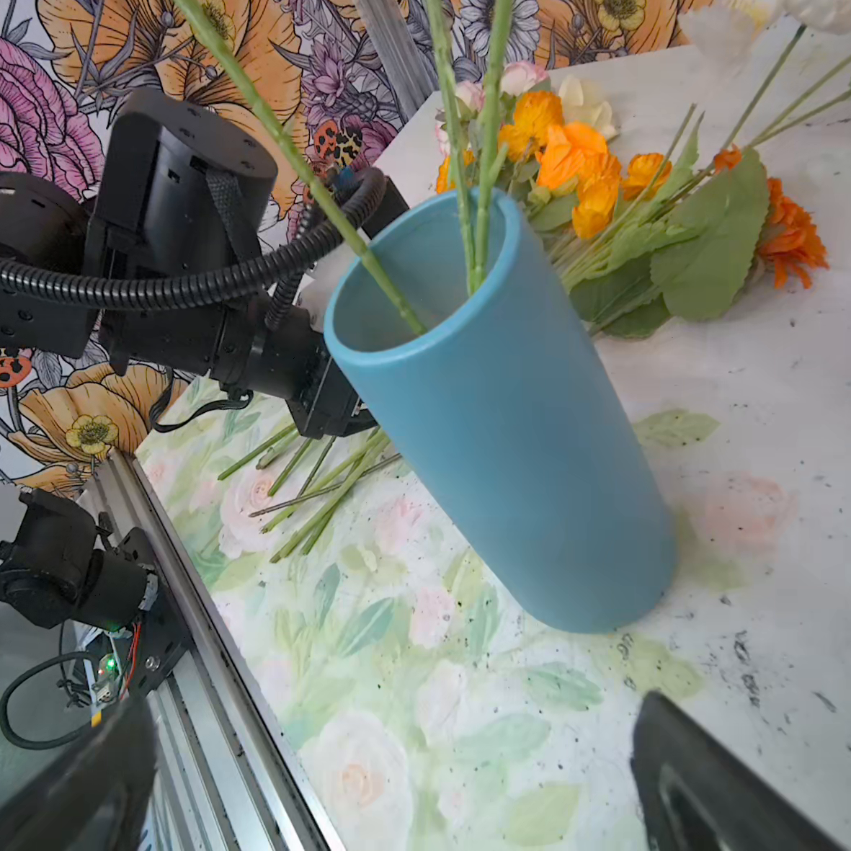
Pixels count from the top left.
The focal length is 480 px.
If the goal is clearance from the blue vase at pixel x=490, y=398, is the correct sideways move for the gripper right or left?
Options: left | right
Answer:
left
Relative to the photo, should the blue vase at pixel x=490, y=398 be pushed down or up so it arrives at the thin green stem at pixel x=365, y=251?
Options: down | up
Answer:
up
